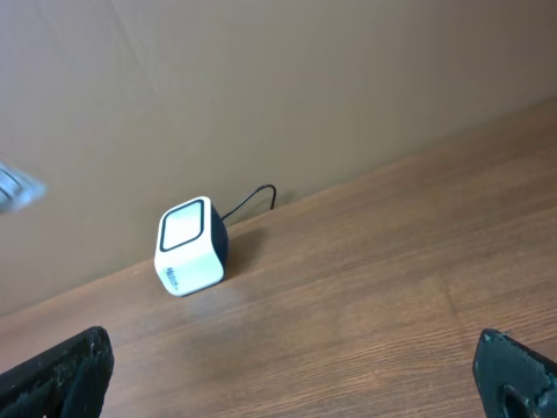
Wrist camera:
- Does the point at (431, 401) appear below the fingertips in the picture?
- Yes.
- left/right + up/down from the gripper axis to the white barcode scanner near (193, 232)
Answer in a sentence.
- It's 6 inches left and 7 inches down.
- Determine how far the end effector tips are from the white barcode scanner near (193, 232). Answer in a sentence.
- I'd put it at 18 inches.
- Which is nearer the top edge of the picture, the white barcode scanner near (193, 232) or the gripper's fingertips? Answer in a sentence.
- The white barcode scanner near (193, 232) is closer to the top edge than the gripper's fingertips.
